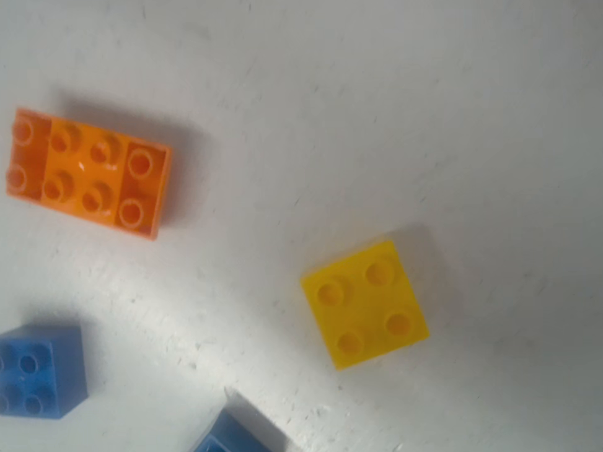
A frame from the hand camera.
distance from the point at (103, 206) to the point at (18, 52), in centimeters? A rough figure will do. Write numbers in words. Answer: Eight centimetres.
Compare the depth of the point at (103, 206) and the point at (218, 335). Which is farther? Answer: The point at (218, 335).
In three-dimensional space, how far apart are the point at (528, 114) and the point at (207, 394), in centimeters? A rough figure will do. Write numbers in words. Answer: Fourteen centimetres.
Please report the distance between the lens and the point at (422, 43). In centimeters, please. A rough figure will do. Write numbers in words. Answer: Fifteen centimetres.
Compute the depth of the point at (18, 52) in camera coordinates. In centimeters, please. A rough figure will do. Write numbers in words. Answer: Fifteen centimetres.
